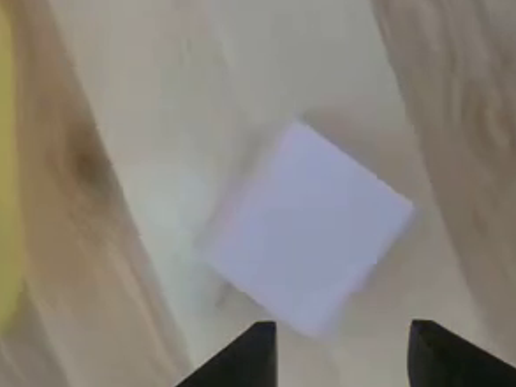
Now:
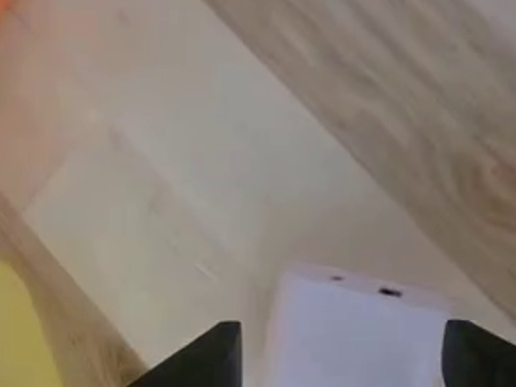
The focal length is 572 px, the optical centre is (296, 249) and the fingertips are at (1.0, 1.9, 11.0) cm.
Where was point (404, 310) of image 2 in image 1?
[379, 190]
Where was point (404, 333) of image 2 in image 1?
[371, 216]
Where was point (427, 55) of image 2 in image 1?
out of view
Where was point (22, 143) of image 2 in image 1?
out of view
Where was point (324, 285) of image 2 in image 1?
[317, 138]
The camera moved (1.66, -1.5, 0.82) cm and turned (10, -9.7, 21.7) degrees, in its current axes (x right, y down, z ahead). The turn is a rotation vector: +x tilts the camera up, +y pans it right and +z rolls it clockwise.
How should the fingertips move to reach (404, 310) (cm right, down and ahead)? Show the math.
Match in image 1: (379, 190)
Lens distortion: small
Corrected for the turn = (379, 190) rotated by (-10, 9.7, -21.7) degrees = (468, 242)
Shift in y = 242 - 310 = -68 px
Pixels from centre = 242 - 249 = -7 px
Depth = (focal length * move down - pixels from centre * move ahead) / shift = (572 * (-1.5) - (-7) * 0.82) / (-68) = (-858 - (-5.74)) / (-68) = -852.26 / (-68) = 12.5 cm
Right of the camera = (x - centre x) * depth / focal length = (404 - 296) * 12.5 / 572 = 2.4 cm
Down from the camera = (y - centre y) * depth / focal length = (310 - 249) * 12.5 / 572 = 1.3 cm
From the fingertips = (right, down, depth) - fingertips = (2.4, 1.3, 12.5) - (1.0, 1.9, 11.0) = (1.4, -0.6, 1.5) cm
Is that point where the fingertips would close? no
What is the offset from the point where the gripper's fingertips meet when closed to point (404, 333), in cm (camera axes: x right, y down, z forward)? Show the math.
Match in image 1: (371, 216)
Lens distortion: small
Corrected for the turn = (371, 216) rotated by (-10, 9.7, -21.7) degrees = (471, 269)
Shift in x = 471 - 404 = 67 px
Pixels from centre = 471 - 296 = 175 px
Depth = (focal length * move right - pixels from centre * move ahead) / shift = (572 * 1.66 - 175 * 0.82) / 67 = (949.52 - 143.5) / 67 = 806.02 / 67 = 12.0 cm
Right of the camera = (x - centre x) * depth / focal length = (404 - 296) * 12.0 / 572 = 2.3 cm
Down from the camera = (y - centre y) * depth / focal length = (333 - 249) * 12.0 / 572 = 1.8 cm
From the fingertips = (right, down, depth) - fingertips = (2.3, 1.8, 12.0) - (1.0, 1.9, 11.0) = (1.3, -0.1, 1.0) cm
Is that point where the fingertips would close? maybe
